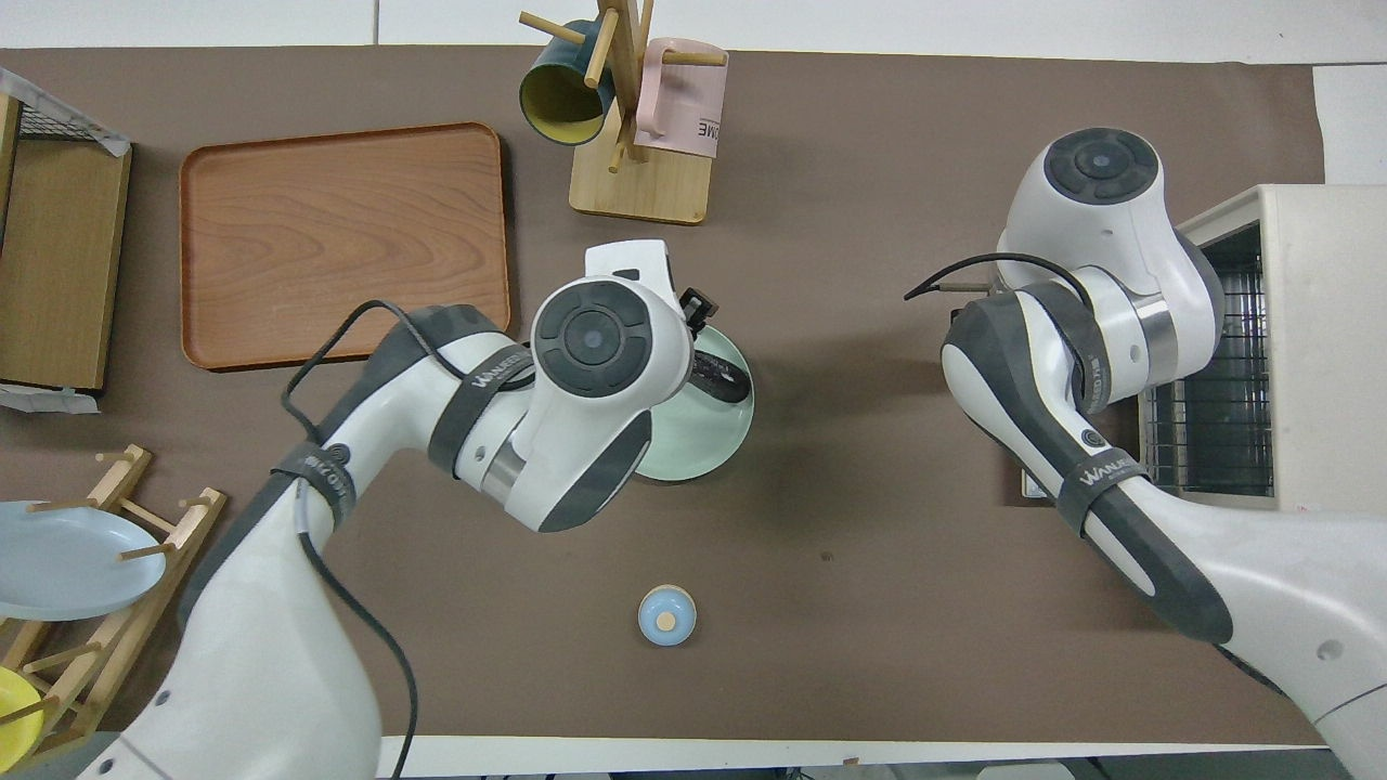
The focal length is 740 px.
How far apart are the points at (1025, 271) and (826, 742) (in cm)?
54.9
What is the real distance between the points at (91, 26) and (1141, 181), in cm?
113.8
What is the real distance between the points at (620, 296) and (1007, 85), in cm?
68.7
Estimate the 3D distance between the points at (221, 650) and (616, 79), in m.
0.552
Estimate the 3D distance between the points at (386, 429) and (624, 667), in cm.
47.8
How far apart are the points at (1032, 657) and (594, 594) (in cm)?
49.4
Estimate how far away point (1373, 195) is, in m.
0.670
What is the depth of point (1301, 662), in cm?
36.5
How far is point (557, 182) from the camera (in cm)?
87.7
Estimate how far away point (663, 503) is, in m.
0.839
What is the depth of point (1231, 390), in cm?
81.8
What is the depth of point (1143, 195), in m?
0.473
